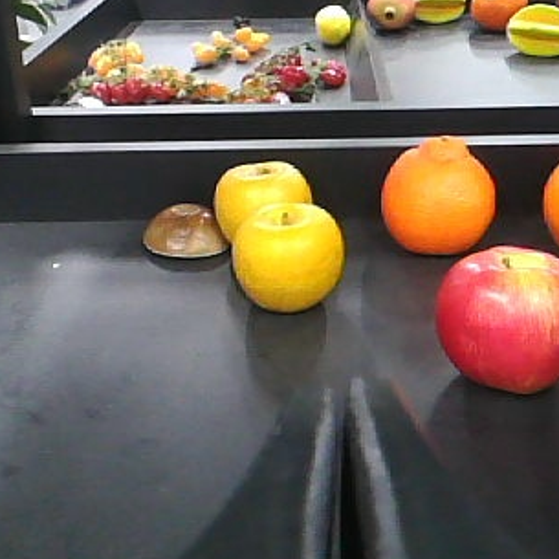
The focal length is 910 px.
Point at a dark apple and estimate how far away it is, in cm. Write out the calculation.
Location: (514, 310)
Endpoints: (514, 246), (514, 391)
Apparent span = 391 - 246 = 145 px
True span ~ 9.1 cm
Depth = focal length * true span / apparent span = 910 * 9.1 / 145 = 57.1 cm
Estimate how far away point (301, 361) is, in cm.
61.7
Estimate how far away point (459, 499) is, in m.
0.088
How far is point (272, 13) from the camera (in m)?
1.531
